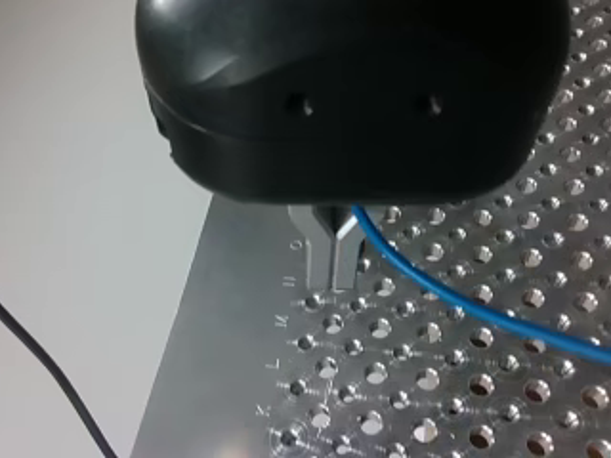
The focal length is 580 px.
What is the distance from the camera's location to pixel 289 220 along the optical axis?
28.4cm

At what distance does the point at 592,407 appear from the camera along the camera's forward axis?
215 millimetres

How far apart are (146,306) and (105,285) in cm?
2.6

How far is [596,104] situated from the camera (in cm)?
29.9

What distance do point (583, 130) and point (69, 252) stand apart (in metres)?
0.266

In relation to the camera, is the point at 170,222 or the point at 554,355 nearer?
the point at 554,355

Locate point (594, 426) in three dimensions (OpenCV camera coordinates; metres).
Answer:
(0.104, 0.071, 0.211)

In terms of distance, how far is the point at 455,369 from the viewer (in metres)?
0.229

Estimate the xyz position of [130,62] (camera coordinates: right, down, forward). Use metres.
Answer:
(-0.118, -0.112, 0.392)

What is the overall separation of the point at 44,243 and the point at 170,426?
0.445 feet

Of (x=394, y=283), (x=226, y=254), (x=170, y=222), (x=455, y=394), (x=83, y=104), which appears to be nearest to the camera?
(x=455, y=394)

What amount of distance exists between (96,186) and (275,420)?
0.177 metres

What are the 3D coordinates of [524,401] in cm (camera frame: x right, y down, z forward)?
(8.2, 6.5, 21.9)

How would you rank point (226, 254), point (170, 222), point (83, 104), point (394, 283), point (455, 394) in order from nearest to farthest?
point (455, 394) → point (394, 283) → point (226, 254) → point (170, 222) → point (83, 104)

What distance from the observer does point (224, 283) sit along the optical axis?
268 millimetres

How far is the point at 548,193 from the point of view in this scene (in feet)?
0.891

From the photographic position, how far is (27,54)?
41.7 centimetres

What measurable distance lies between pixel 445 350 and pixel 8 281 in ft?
0.723

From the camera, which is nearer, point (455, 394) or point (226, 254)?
point (455, 394)

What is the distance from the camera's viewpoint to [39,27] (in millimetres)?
436

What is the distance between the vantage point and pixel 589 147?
0.930 ft

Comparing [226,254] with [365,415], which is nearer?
[365,415]
